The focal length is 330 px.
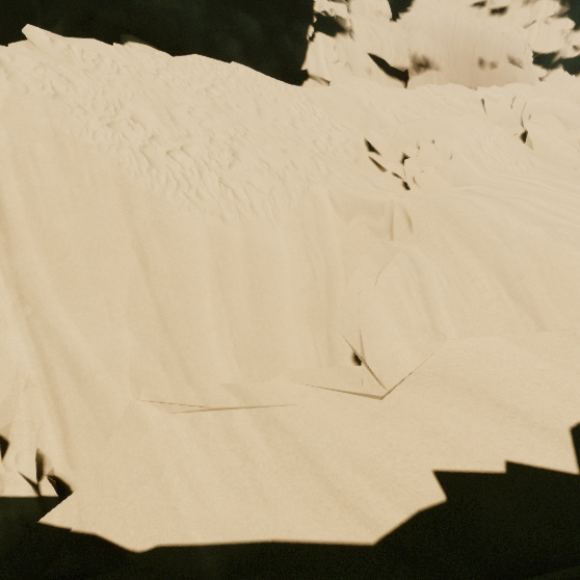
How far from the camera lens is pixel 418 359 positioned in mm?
4814

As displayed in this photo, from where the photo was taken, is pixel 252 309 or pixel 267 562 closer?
pixel 267 562

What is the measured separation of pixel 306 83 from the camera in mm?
19646

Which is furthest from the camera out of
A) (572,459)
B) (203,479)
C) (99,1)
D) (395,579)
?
(99,1)

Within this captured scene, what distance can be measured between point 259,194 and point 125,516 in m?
5.85

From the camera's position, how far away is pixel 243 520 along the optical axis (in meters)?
3.23

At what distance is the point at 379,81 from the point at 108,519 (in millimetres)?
27915

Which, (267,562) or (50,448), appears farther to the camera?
(50,448)

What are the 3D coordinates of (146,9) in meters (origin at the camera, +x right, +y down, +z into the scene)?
(-5.89, -11.41, 13.33)

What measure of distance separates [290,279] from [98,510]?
189 inches

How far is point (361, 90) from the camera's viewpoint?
14003 mm

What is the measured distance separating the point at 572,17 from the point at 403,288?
46795 mm

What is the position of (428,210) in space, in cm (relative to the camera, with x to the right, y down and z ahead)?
(251, -145, 615)

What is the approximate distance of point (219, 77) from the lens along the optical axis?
38.3 ft

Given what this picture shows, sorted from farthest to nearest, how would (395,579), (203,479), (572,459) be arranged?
(203,479)
(572,459)
(395,579)

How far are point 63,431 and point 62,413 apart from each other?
30 cm

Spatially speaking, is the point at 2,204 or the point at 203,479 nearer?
the point at 203,479

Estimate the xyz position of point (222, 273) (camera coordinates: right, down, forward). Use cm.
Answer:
(-130, -31, 636)

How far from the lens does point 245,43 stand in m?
17.4

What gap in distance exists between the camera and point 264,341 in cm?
671

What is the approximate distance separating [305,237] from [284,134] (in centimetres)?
476

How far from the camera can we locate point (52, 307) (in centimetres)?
544

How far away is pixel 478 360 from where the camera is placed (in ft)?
12.6
